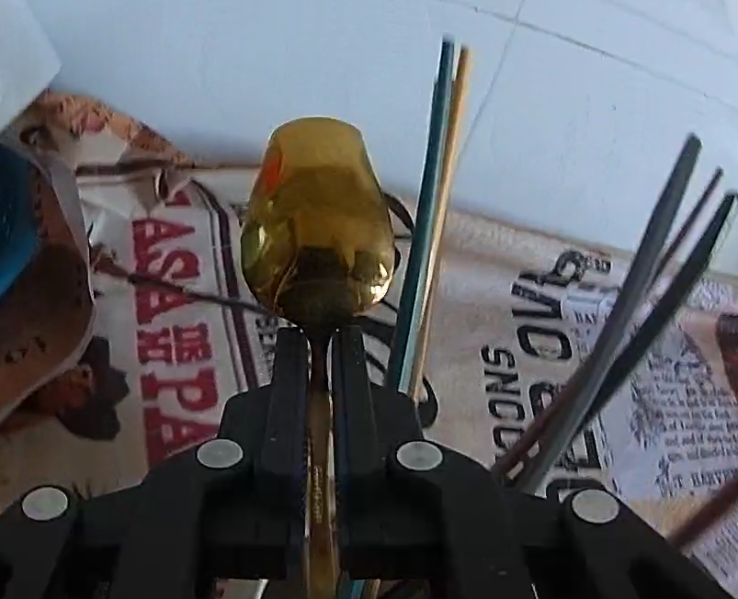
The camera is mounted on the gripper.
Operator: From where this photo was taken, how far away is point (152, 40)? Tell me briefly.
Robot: 255 mm from the camera.
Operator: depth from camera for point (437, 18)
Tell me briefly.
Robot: Maybe 254 mm.
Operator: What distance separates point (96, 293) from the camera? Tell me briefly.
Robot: About 279 mm from the camera.
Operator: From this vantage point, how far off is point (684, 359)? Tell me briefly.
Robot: 381 mm from the camera.
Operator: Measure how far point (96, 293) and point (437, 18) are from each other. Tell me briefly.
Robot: That's roughly 229 mm.
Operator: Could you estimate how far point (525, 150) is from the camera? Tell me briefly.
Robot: Around 313 mm.
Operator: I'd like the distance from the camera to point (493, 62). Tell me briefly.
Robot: Looks like 273 mm.
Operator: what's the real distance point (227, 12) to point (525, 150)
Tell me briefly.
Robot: ~184 mm
